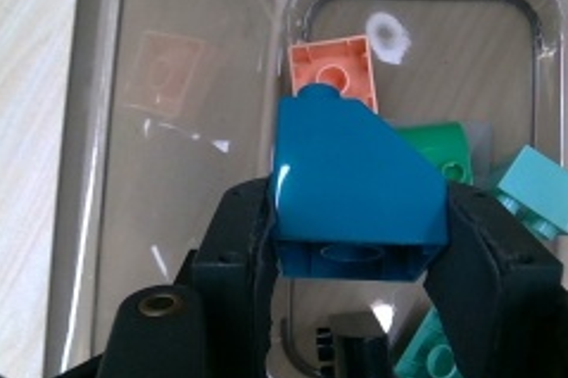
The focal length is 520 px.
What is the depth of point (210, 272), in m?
0.074
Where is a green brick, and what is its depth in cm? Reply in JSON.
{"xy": [440, 148], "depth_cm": 20.0}
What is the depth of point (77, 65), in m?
0.105
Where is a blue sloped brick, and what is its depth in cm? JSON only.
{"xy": [352, 189], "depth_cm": 10.0}
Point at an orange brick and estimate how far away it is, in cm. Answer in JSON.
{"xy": [333, 65], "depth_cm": 20.3}
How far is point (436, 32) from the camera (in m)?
0.226
